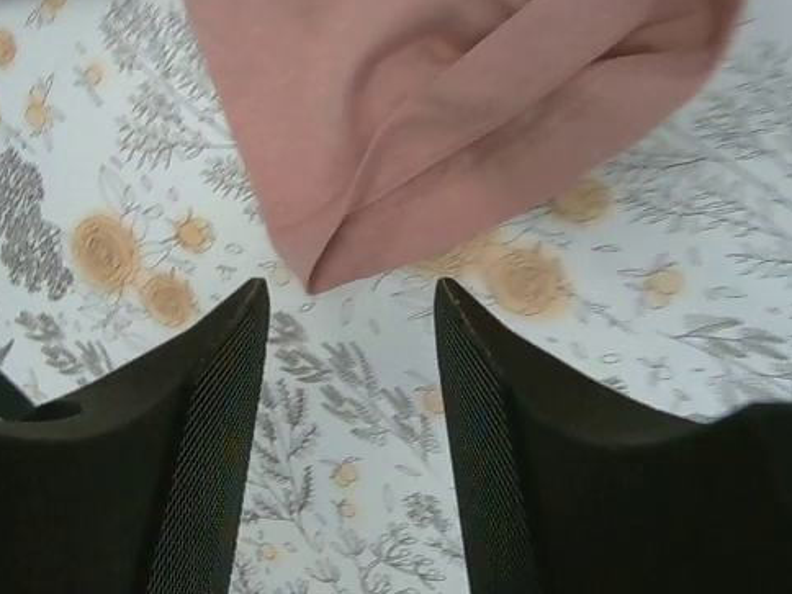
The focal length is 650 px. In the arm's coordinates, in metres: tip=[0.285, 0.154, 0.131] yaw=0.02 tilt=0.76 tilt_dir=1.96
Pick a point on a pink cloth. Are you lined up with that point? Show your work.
Pink cloth: at (450, 5)
Where the gripper would land if it went straight down: (449, 207)
Error right in the picture ≈ 0.003 m
Error up in the picture ≈ 0.075 m
Picture right, in the arm's axes = (cos(yaw), sin(yaw)) = (cos(0.02), sin(0.02)) = (1.000, 0.020)
Picture up, in the arm's axes = (-sin(yaw), cos(yaw)) = (-0.020, 1.000)
Move = error right · picture right + error up · picture up = 0.003 · (1.000, 0.020) + 0.075 · (-0.020, 1.000) = (0.002, 0.075) m
Target = tip + move = (0.285, 0.154) + (0.002, 0.075) = (0.287, 0.229) m
Length of the move = √(0.002² + 0.075²) = 0.075 m
Lined up (within 0.02 m)? 0.075 ≥ 0.02, so no
